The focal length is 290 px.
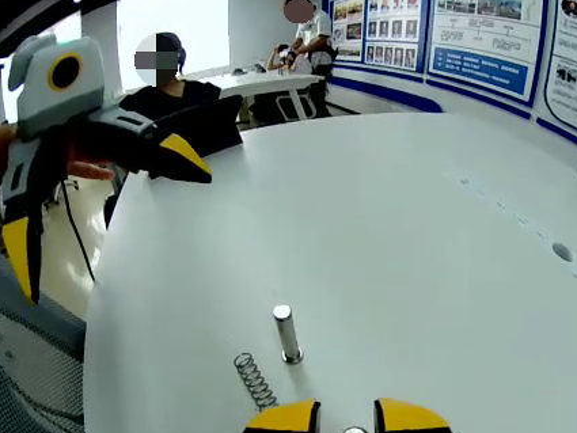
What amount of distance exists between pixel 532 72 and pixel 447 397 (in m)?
2.33

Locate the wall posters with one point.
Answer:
(493, 14)

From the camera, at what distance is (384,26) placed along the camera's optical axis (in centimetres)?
273.9

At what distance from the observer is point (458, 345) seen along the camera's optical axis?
0.19 meters

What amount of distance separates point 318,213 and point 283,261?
0.10m

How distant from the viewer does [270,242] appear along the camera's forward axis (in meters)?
0.33

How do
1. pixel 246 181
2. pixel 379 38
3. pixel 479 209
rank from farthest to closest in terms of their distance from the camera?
pixel 379 38
pixel 246 181
pixel 479 209

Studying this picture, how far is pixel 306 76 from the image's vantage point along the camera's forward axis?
2114 millimetres

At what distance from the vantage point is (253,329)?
0.23 meters

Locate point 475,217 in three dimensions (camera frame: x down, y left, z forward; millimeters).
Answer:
(-7, -261, 343)

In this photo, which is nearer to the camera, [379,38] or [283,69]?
[283,69]

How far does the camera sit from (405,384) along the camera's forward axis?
0.17 m

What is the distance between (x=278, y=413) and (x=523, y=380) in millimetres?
212

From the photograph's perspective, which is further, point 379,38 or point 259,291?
point 379,38

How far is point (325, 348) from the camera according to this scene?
0.21 meters

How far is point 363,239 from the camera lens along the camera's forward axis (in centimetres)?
32.1

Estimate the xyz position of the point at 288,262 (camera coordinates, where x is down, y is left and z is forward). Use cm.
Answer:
(4.8, 0.0, 30.1)

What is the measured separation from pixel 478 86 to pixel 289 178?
92.47 inches
